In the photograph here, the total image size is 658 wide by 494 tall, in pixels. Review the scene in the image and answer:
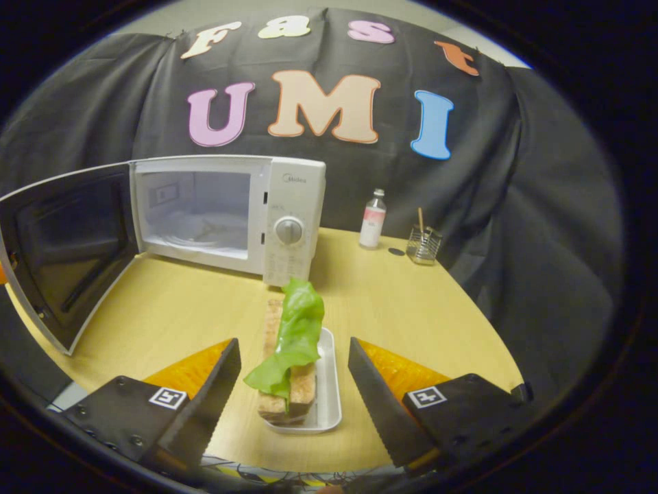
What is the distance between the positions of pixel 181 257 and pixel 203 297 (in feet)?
0.457

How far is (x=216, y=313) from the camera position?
0.304 m

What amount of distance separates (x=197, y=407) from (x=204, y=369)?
3.5 cm

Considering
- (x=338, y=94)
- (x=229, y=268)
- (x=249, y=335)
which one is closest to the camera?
(x=249, y=335)

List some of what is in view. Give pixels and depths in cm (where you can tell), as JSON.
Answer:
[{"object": "wooden table", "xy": [165, 322], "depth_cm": 25.3}, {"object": "microwave", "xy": [289, 205], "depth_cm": 33.0}, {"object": "sandwich", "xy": [289, 343]}]

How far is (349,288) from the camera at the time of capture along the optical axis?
1.489 feet

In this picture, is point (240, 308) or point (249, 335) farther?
point (240, 308)

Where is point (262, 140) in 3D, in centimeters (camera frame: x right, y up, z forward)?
(-21.1, 40.9, 63.4)

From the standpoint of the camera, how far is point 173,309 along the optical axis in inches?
11.15

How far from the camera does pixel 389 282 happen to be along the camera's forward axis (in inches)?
19.79

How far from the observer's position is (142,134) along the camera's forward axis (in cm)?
56.6

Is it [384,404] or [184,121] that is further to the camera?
[184,121]

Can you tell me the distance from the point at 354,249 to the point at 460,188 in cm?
50.1

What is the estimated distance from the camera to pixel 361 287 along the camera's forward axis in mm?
462

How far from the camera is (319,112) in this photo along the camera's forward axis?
589mm

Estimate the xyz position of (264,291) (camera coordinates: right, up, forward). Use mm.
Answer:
(-120, -94, 390)

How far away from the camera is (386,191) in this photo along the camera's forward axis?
0.717 m

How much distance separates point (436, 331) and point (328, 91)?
80.5 centimetres
